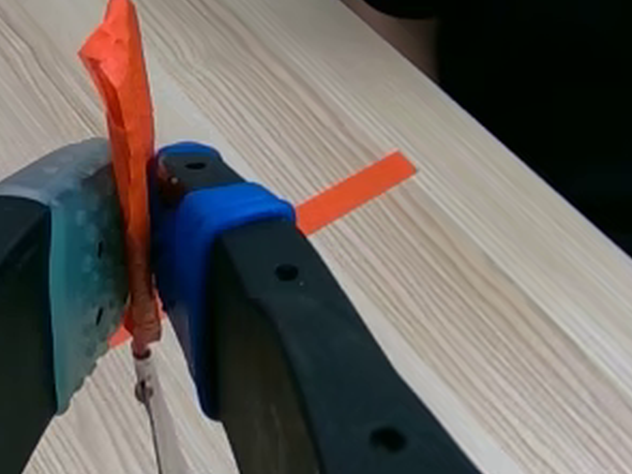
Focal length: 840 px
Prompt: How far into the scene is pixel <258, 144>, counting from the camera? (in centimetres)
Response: 52.9 centimetres

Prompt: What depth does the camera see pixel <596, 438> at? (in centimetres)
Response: 45.8 centimetres

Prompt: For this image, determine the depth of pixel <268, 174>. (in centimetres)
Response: 51.7 centimetres

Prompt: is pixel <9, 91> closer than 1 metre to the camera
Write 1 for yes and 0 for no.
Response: 1

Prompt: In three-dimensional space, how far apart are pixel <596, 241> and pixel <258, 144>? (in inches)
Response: 8.4 inches

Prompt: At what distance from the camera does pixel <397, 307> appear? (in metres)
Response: 0.481 metres

